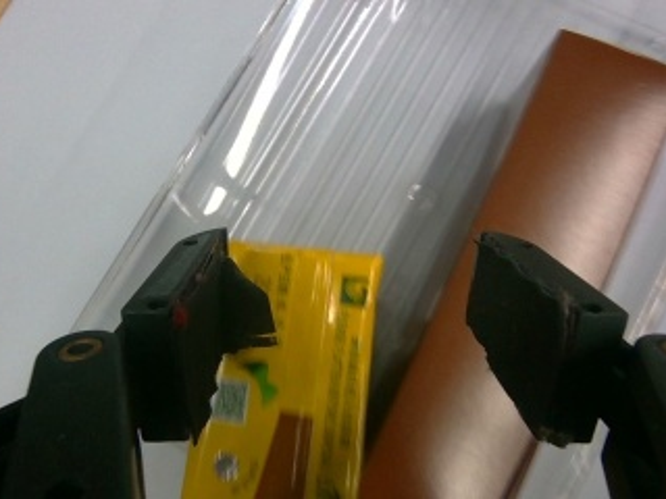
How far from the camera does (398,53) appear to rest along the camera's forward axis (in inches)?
9.28

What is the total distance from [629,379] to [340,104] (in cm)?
19.5

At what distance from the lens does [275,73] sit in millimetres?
238

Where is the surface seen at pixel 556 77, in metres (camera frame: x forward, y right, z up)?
(0.167, 0.081, 0.062)

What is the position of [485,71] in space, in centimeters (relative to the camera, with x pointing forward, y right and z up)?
(23.1, 7.7, 9.0)

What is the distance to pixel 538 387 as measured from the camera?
7.8 centimetres

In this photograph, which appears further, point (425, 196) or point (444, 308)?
point (425, 196)

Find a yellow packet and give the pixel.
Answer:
(311,364)

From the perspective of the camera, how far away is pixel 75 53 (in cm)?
24.6

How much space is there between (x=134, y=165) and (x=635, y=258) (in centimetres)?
25.2

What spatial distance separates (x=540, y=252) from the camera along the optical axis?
9.1 centimetres

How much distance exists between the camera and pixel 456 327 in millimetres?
156

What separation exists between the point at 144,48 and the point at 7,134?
0.091 meters

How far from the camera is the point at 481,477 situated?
0.482ft

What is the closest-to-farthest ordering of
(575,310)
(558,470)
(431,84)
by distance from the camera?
(575,310)
(558,470)
(431,84)

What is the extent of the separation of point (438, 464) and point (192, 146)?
0.613ft

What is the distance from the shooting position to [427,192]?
224 mm

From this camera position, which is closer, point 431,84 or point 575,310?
point 575,310
